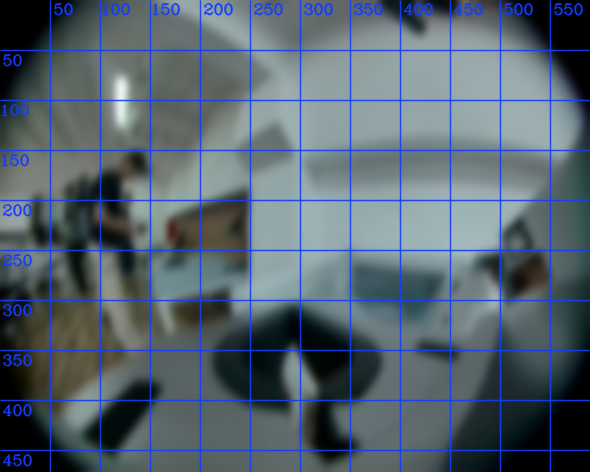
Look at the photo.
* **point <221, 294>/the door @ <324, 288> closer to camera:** The door @ <324, 288>.
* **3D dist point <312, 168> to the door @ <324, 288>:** 0.755 m.
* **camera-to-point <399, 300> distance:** 0.398 m.
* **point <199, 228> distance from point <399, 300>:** 2.487 m.
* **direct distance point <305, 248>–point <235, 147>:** 0.775 m.
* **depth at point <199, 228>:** 1.971 m.
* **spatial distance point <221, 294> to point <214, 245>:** 0.647 m.
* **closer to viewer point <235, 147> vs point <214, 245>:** Point <235, 147>.
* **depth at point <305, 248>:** 0.772 m.
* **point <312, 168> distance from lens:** 0.813 m.
